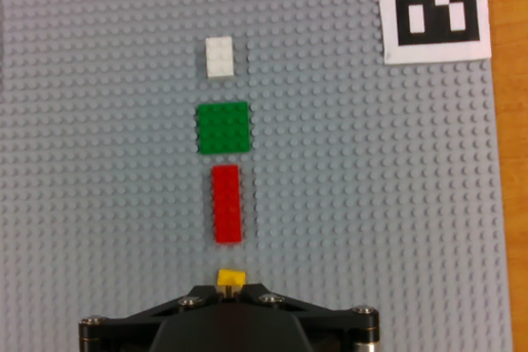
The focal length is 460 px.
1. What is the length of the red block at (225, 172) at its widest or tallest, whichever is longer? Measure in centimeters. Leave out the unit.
4.7
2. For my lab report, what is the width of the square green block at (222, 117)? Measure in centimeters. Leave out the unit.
3.2
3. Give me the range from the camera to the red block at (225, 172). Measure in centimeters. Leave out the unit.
28.4
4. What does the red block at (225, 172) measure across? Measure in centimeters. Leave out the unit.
1.5
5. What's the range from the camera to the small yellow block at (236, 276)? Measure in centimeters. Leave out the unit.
28.3
